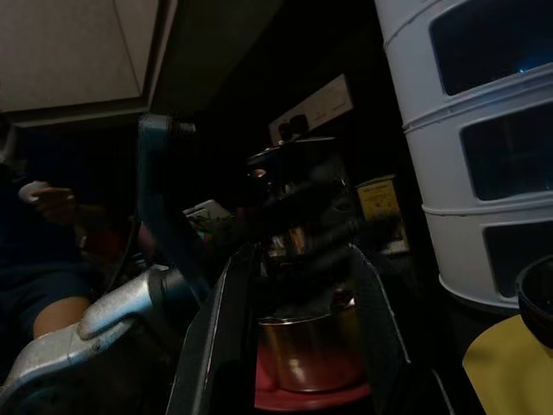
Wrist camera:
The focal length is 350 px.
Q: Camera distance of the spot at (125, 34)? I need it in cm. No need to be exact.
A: 100 centimetres
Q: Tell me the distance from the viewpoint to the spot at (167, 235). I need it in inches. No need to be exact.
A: 7 inches
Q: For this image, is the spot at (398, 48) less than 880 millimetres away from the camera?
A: yes
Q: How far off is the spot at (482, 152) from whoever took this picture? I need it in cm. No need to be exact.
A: 34 centimetres
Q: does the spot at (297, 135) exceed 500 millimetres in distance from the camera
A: yes
